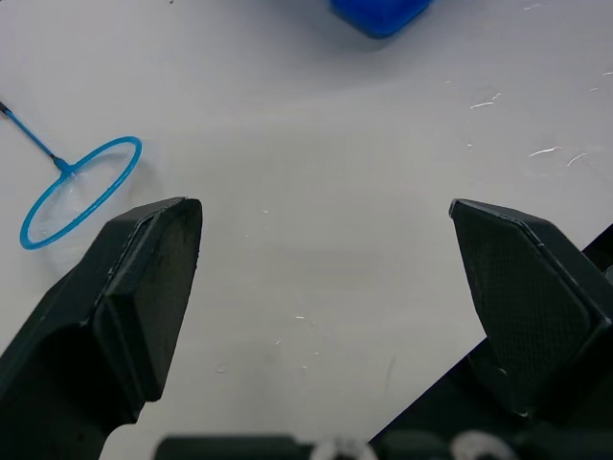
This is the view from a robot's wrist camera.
I'm trying to figure out if the spot at (413, 405) or the spot at (183, 309) is closer to the camera. Which?
the spot at (183, 309)
What's the z-distance of the spot at (376, 380) from the camera? Round it.
around 14 cm
Identify whichever of the spot at (398, 39) and the spot at (139, 374) lies farther from the camera.
the spot at (398, 39)
How far away from the viewer does the spot at (92, 160) sit? Round it.
around 20 cm
How much is the distance from the spot at (183, 309) to the spot at (92, 160)? Round it.
around 15 cm
Depth estimate for the spot at (549, 261), please. Round it.
around 6 cm
